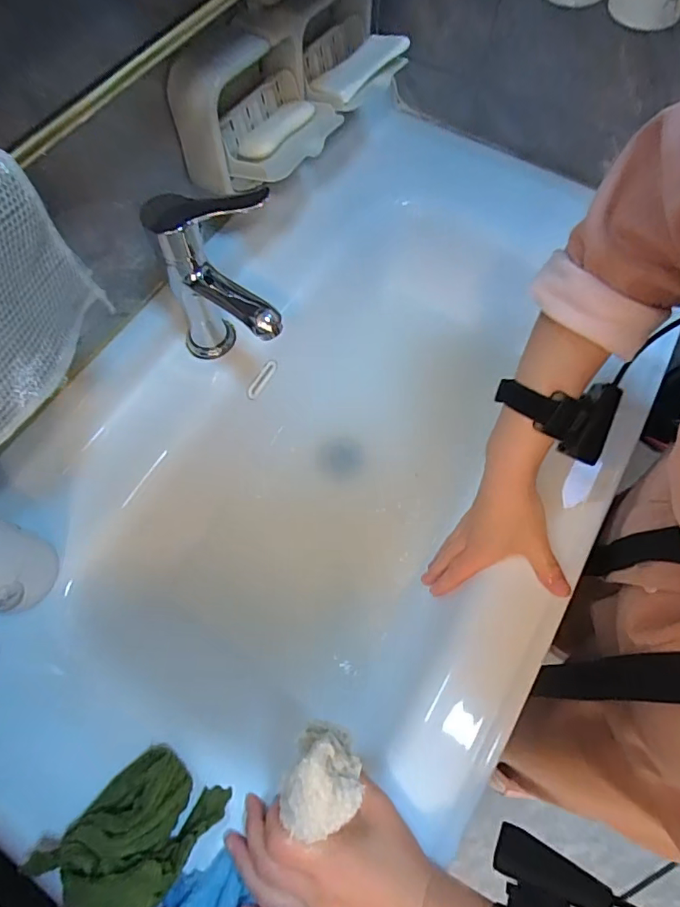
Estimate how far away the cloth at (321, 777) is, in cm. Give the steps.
Opposite edges: (319, 723), (319, 842)
Physical size ≈ 7.9 cm
Size in pixels = 842 − 723 = 119 px
Focal length ≈ 490 px
Depth = focal length × physical size / size in pixels = 490 × 7.9 / 119 = 32.5 cm
